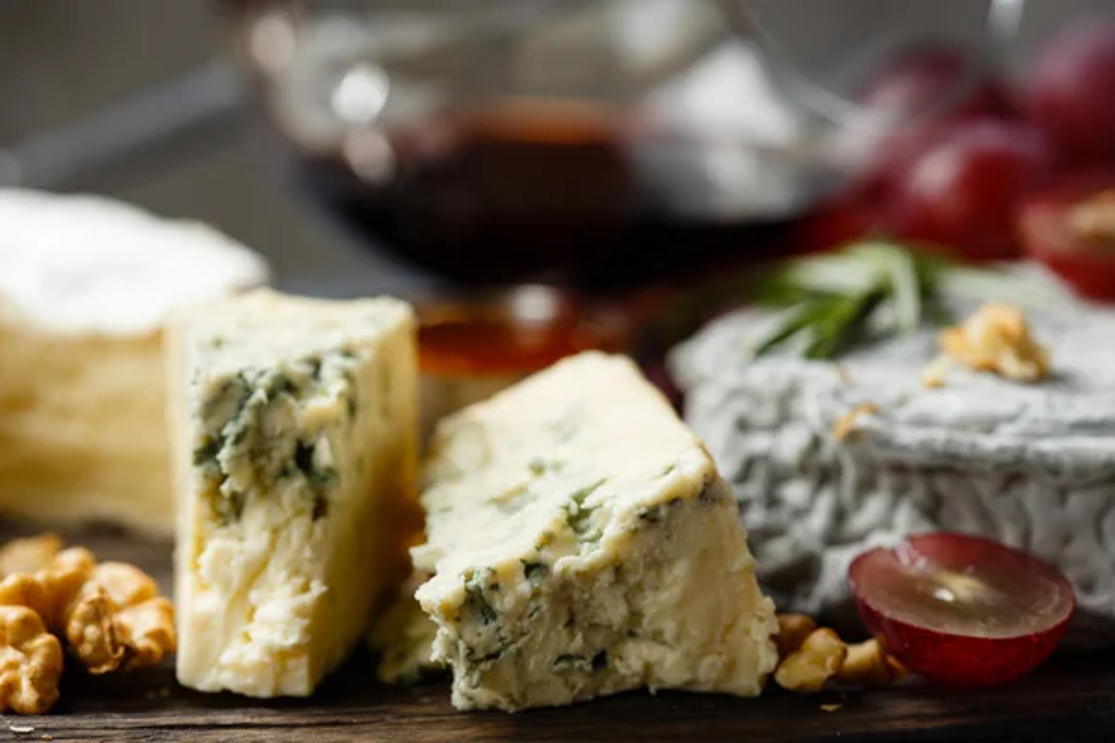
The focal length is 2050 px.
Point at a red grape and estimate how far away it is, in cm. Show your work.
Position in the image: (961, 608)
Edge pixels: (852, 587), (1067, 625)
Size in the image = sqrt((1067 - 852)^2 + (625 - 587)^2) = 218 px
True size ≈ 2.4 cm
Depth = focal length * true size / size in the image = 2050 * 2.4 / 218 = 22.6 cm
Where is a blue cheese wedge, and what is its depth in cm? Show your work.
Position in the image: (285, 483)
Edge pixels: (255, 695), (311, 301)
Size in the image = sqrt((311 - 255)^2 + (695 - 301)^2) = 398 px
True size ≈ 4.4 cm
Depth = focal length * true size / size in the image = 2050 * 4.4 / 398 = 22.7 cm
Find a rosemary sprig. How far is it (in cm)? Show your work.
Position in the image: (874, 296)
Edge pixels: (762, 303), (1049, 288)
Size in the image = sqrt((1049 - 762)^2 + (303 - 288)^2) = 287 px
True size ≈ 3.9 cm
Depth = focal length * true size / size in the image = 2050 * 3.9 / 287 = 27.9 cm
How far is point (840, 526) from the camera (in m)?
0.24
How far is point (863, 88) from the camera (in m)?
0.36
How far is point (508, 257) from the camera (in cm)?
33.0
